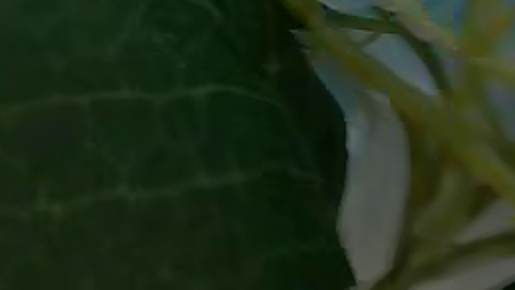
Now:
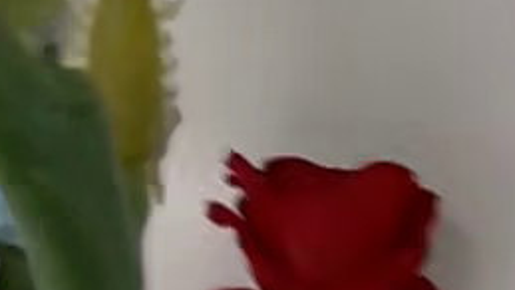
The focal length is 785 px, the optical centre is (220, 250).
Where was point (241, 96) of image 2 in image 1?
out of view
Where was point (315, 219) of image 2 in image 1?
out of view
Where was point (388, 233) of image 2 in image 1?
out of view
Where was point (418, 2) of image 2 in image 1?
out of view
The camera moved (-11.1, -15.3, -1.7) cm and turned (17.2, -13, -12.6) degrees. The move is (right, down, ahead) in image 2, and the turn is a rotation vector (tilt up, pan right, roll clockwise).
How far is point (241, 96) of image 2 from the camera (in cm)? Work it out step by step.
Match in image 1: out of view, so can't triangulate
Estimated depth ≈ 38.9 cm
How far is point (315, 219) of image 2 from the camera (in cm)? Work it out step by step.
Match in image 1: out of view, so can't triangulate
Estimated depth ≈ 26.2 cm
